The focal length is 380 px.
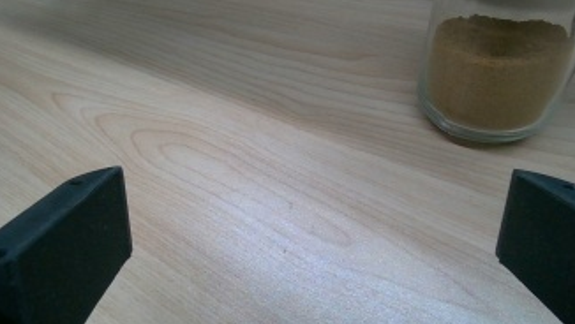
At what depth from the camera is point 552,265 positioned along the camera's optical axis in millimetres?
79

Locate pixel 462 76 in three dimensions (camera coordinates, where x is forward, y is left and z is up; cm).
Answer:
(18.3, -8.4, 4.1)

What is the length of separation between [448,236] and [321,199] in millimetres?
56

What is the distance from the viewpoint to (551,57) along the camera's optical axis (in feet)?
0.547

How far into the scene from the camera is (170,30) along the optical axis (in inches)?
12.51

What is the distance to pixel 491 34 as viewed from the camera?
166 millimetres

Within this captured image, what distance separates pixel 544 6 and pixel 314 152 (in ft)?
0.382

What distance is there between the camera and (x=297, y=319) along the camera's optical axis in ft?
0.463

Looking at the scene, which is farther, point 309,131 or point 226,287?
point 309,131

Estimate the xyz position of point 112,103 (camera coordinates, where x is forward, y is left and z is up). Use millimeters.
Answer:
(243, 113, 38)

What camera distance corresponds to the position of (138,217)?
0.177 meters

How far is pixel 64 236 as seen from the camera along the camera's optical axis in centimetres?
6.6

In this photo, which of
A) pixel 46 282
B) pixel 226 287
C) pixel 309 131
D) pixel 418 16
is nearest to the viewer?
pixel 46 282

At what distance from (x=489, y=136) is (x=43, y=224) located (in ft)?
0.646

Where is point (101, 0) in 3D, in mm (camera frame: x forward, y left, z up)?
(370, 185, 161)

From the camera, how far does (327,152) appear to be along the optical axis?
20.3cm

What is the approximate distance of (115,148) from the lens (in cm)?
21.2

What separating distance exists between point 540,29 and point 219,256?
164mm

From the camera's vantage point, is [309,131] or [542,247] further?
[309,131]

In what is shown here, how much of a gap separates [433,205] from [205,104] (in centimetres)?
14.4

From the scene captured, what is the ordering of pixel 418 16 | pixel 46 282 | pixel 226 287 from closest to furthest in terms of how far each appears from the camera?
1. pixel 46 282
2. pixel 226 287
3. pixel 418 16

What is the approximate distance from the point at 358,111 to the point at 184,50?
0.487ft

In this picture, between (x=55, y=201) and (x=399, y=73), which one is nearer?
(x=55, y=201)
